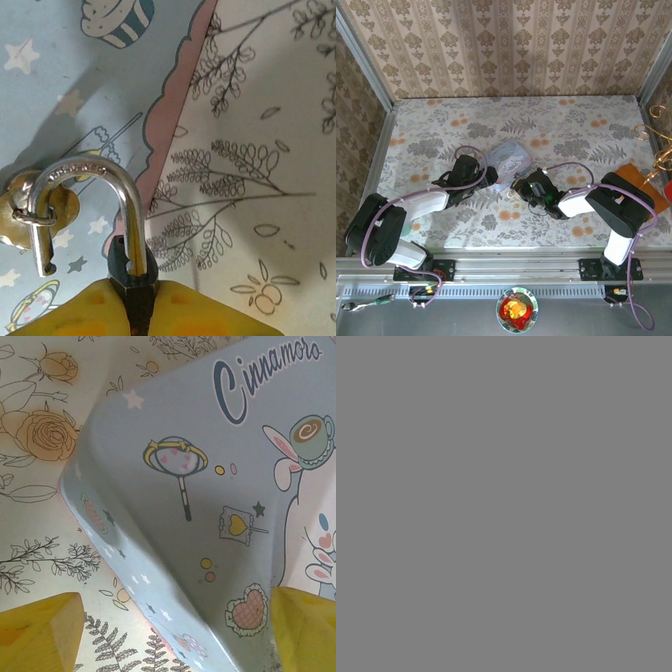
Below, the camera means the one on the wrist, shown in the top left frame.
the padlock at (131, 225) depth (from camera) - 8.8 cm.
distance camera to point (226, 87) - 8.8 cm.
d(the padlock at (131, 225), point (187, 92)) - 4.0 cm.
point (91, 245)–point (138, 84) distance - 5.5 cm.
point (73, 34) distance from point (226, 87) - 3.9 cm.
